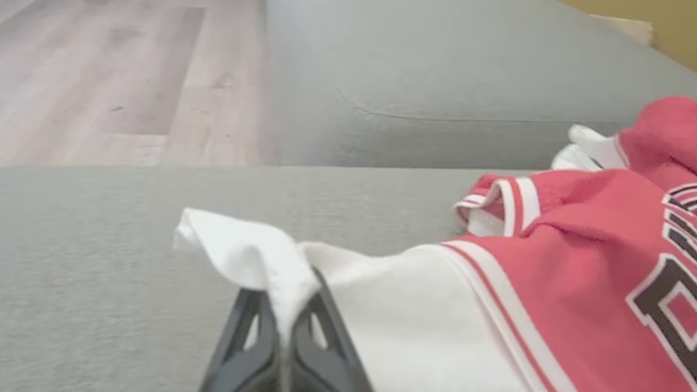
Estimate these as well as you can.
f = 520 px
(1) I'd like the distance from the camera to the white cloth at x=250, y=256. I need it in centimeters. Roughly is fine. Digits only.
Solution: 10
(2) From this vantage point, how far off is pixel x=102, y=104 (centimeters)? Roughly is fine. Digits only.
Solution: 129
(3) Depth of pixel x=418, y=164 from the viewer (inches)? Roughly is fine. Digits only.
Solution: 23
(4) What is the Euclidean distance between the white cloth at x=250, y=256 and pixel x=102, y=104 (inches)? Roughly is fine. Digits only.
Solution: 53
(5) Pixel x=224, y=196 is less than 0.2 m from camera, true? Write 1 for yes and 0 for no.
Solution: 0
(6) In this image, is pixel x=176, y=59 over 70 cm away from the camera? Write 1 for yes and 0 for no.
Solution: 1
